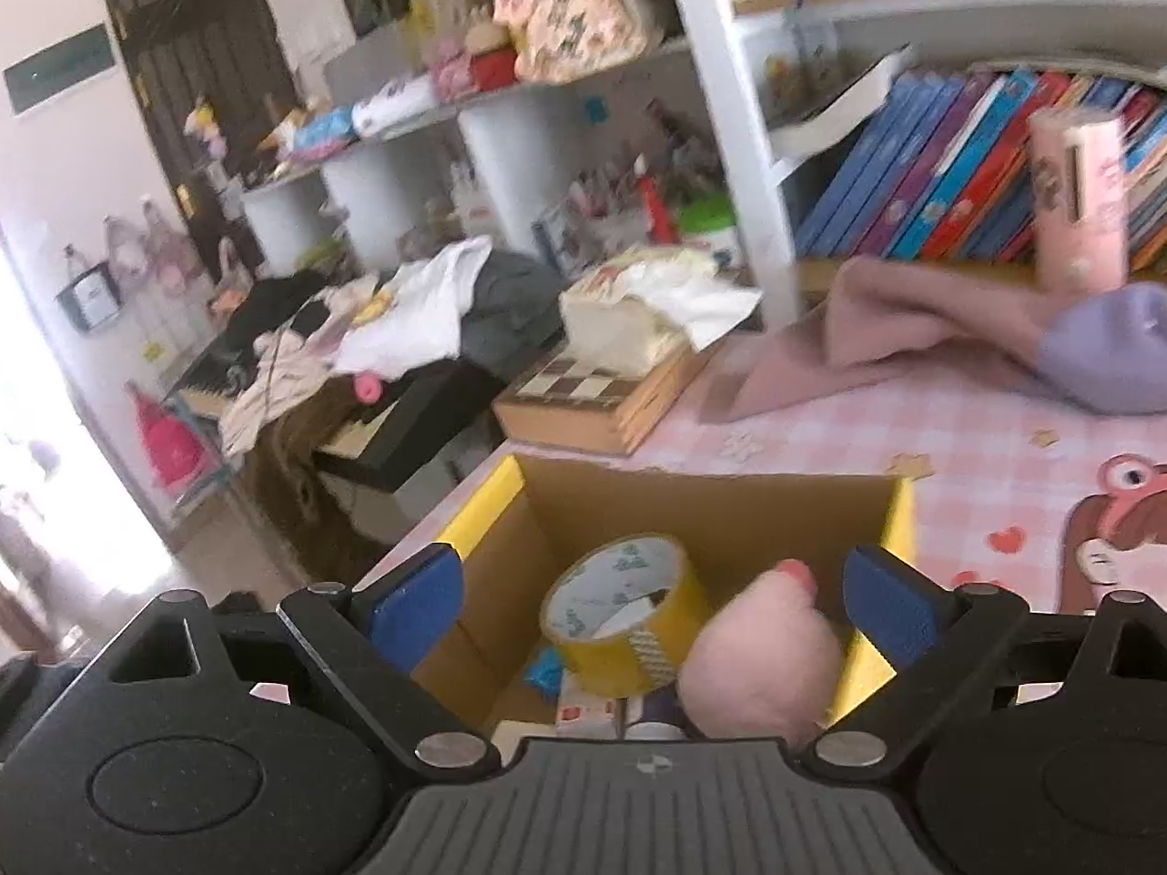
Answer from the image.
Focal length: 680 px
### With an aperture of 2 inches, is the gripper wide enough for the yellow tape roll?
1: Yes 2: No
2

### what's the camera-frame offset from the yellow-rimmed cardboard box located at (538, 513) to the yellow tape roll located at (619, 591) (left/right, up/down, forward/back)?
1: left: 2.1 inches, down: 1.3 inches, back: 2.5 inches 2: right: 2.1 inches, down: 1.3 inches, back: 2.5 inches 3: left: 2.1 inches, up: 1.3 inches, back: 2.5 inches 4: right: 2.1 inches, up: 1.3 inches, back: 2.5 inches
2

